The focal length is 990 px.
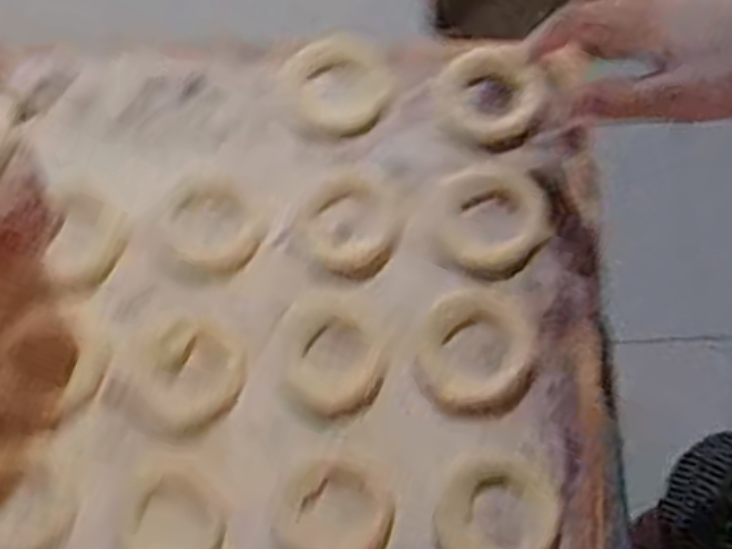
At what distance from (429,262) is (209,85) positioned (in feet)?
0.61

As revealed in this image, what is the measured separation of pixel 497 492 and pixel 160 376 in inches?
7.75

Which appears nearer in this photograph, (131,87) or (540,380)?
(540,380)

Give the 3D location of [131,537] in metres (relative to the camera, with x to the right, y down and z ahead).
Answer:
(-0.124, 0.139, 0.527)

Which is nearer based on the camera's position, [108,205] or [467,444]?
[467,444]

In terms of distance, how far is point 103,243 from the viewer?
0.58 metres

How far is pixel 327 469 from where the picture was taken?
0.53m

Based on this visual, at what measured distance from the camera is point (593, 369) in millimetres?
550

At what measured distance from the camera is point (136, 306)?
0.57 meters

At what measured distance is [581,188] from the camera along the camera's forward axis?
1.976 feet

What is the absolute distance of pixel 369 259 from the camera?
580 mm

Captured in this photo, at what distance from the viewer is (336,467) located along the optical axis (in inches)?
20.90

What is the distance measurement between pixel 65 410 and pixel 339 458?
6.13 inches

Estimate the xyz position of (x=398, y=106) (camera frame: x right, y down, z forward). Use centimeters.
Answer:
(2.0, -10.4, 61.0)

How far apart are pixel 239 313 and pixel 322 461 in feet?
0.33

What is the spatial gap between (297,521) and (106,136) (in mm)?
260

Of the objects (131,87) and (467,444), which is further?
(131,87)

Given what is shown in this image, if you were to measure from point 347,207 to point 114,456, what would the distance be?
196 mm

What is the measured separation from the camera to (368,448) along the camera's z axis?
1.747ft

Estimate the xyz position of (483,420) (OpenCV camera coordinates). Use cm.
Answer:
(6.3, 7.9, 53.4)

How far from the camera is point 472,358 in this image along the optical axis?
0.55m
